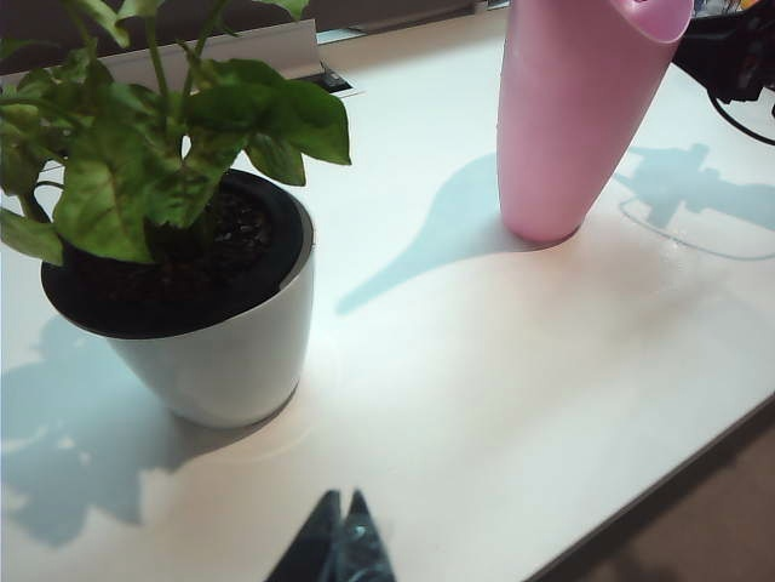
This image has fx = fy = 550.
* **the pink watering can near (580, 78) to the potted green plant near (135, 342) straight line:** 30.7 cm
